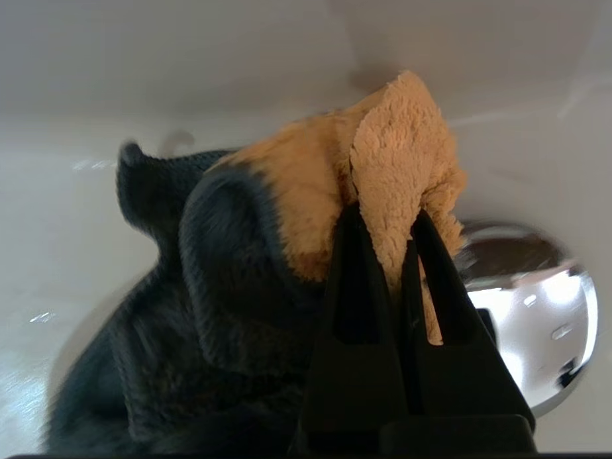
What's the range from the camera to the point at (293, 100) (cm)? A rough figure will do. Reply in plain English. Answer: In this image, the depth of the point at (293, 100) is roughly 15 centimeters.
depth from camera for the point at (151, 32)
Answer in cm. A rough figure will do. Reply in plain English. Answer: The distance between the lens and the point at (151, 32) is 14 centimeters.
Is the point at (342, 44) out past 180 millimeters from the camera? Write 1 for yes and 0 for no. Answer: 0
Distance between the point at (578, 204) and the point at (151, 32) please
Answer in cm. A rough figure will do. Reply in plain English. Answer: The segment joining the point at (578, 204) and the point at (151, 32) has a length of 15 centimeters.
